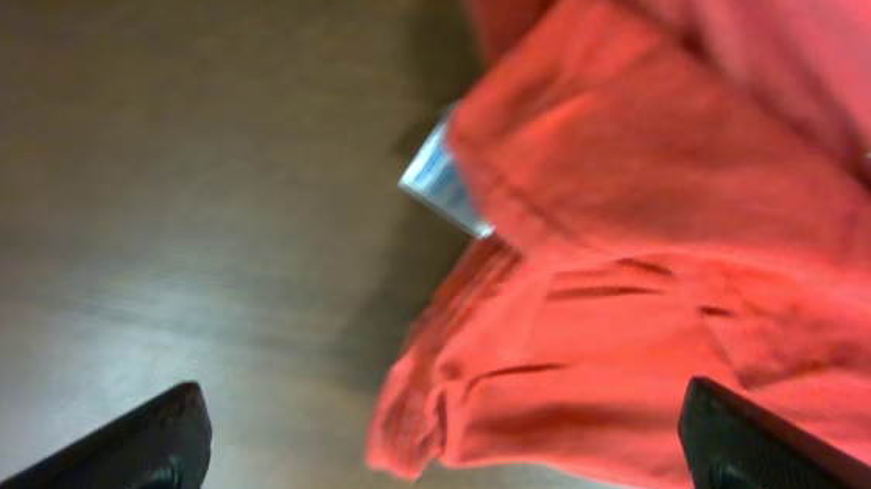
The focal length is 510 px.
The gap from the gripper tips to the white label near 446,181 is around 9.4 centimetres.
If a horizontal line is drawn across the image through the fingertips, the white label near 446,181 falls above it.
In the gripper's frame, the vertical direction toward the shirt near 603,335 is down.
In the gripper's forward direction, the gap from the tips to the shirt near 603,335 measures 9.1 centimetres.
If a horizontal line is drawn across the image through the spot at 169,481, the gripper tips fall above it.
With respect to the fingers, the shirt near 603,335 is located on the right.
